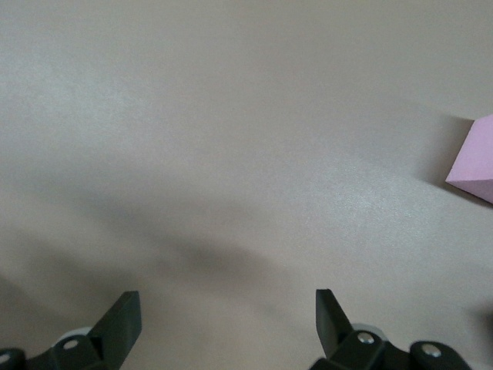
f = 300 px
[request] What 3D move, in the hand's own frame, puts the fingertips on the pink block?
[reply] Right by 19.0 centimetres; up by 6.1 centimetres; forward by 7.8 centimetres
